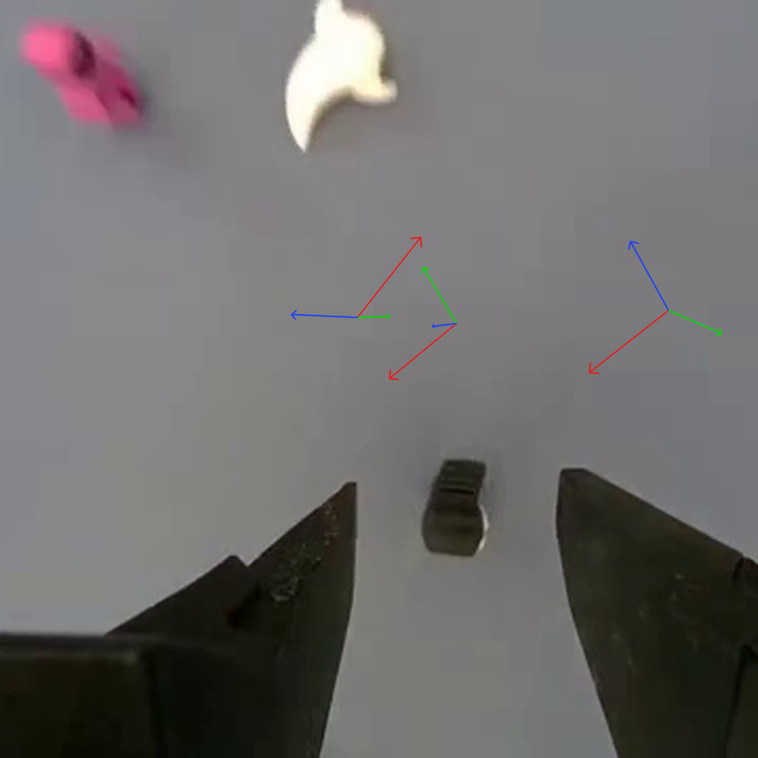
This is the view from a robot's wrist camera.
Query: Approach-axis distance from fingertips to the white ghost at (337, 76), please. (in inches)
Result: 3.2in in the pointing direction.
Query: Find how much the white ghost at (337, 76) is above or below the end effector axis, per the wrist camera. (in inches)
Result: Jog 2.7in up.
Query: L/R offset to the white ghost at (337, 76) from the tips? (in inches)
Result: 0.8in left, approximately.
